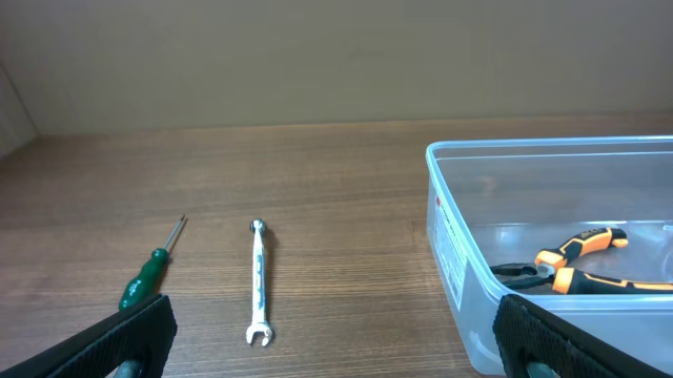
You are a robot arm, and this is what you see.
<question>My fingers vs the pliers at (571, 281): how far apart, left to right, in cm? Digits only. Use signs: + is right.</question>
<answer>19.3</answer>
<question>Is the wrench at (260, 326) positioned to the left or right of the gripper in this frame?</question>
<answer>left</answer>
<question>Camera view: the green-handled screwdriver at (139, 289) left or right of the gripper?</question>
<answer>left</answer>
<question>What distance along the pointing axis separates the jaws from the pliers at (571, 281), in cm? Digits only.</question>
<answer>14.7</answer>
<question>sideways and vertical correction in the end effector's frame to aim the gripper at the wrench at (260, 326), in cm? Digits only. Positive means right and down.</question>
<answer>(-6.1, 14.3)</answer>
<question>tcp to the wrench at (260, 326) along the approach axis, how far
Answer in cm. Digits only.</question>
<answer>12.4</answer>
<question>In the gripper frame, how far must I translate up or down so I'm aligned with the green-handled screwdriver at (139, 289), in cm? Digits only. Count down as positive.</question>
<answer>13.5</answer>
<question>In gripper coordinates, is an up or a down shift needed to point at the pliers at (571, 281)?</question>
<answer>down</answer>
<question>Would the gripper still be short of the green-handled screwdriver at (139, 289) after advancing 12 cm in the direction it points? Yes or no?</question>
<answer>Yes.</answer>
